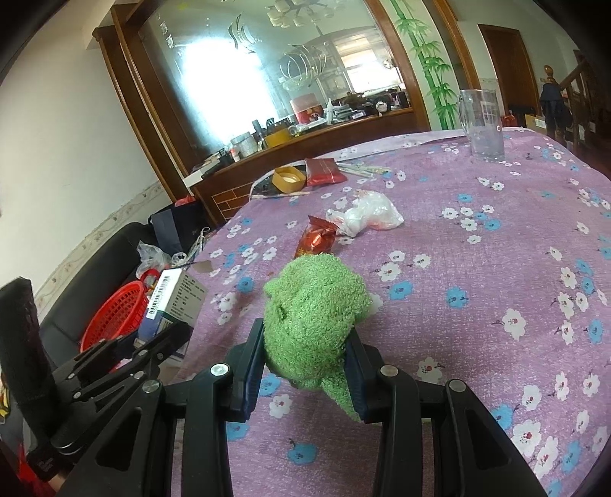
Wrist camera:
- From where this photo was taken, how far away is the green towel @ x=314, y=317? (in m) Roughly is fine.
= 0.10
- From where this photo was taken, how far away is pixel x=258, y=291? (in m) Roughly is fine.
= 0.28
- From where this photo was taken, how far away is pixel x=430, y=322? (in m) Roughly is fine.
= 0.16
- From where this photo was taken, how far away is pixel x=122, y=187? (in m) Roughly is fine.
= 1.21
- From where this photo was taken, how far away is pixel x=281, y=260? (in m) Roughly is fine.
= 0.31
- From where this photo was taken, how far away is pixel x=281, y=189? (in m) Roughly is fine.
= 0.51
